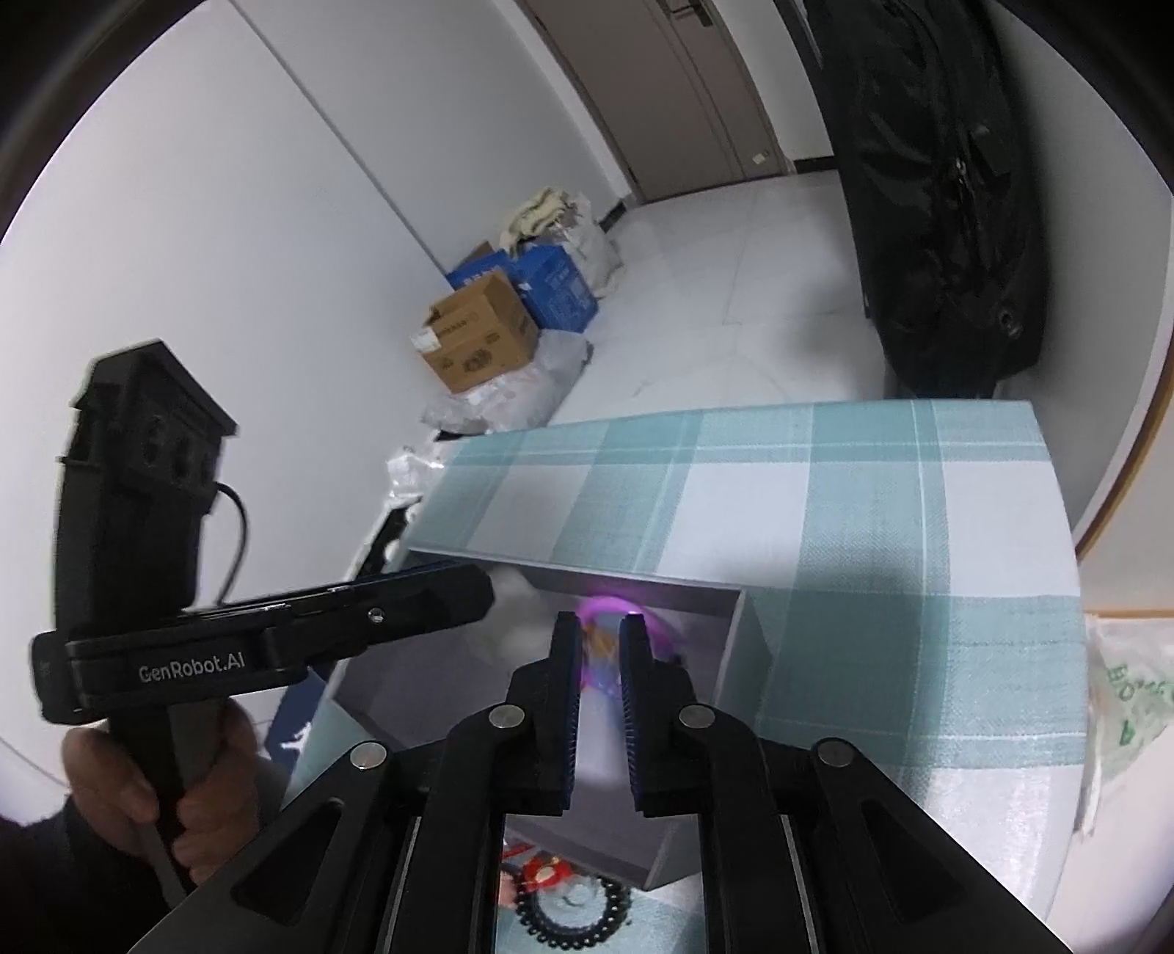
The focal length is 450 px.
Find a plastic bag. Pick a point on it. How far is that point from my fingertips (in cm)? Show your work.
Where the fingertips would meet: at (601, 634), depth ≈ 12.9 cm
Plastic bag: at (523, 398), depth ≈ 104.9 cm
Forward = object depth − fingertip depth = 104.9 − 12.9 = 92.0 cm
Right of the fingertips ≈ -17.9 cm
Down from the fingertips ≈ -30.0 cm
Straight-line distance = √(forward² + right² + down²) = √(92.0² + (-17.9)² + (-30.0)²) = 98.4 cm
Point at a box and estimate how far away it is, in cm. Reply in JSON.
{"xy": [478, 332], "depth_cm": 102.2}
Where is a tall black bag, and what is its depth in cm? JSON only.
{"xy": [935, 240], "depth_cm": 21.4}
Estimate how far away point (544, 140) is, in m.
1.50
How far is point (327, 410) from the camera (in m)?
0.93
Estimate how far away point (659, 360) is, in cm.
107.6
